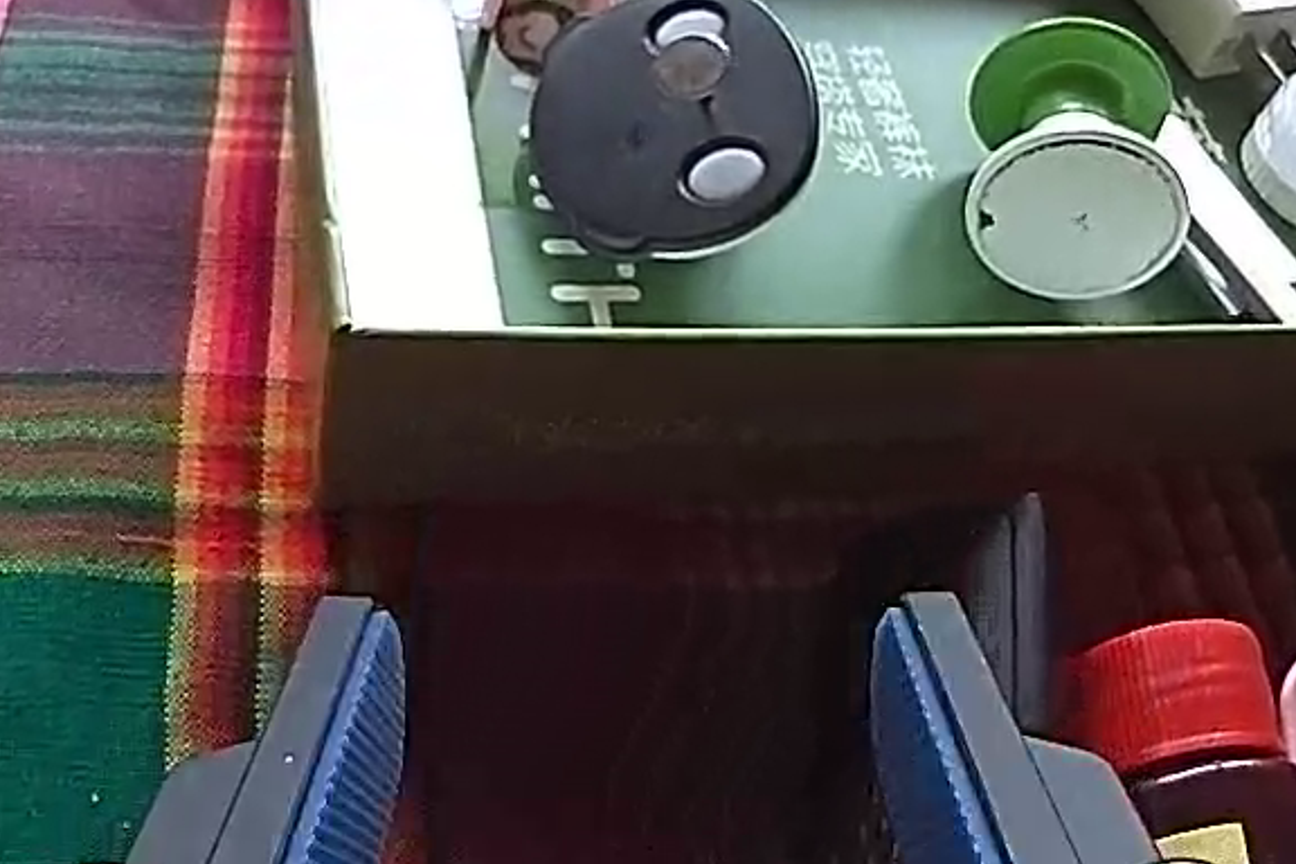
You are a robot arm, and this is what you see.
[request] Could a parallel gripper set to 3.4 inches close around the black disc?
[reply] Yes.
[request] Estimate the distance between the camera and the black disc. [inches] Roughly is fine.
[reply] Depth: 8 inches.
